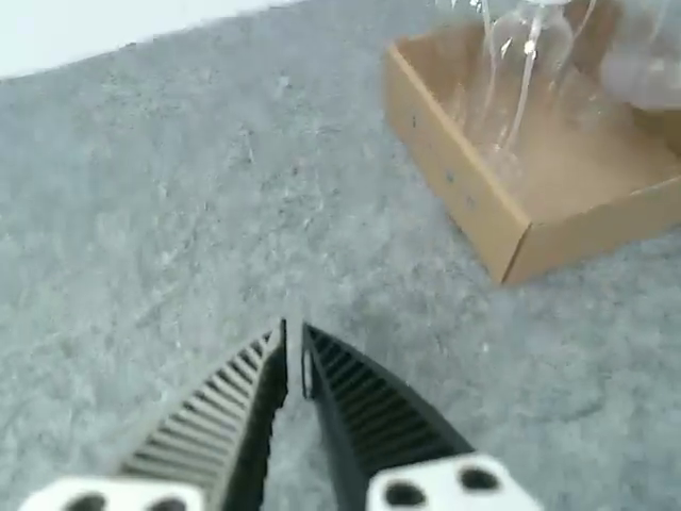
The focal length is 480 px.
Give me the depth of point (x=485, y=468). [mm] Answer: About 76 mm.
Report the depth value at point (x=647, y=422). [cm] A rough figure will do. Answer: About 19 cm.
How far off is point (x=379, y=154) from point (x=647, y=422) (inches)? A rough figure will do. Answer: About 7 in.
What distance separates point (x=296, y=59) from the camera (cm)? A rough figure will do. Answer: About 33 cm.
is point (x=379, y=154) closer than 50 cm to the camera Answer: Yes.
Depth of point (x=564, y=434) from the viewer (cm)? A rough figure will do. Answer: About 19 cm.
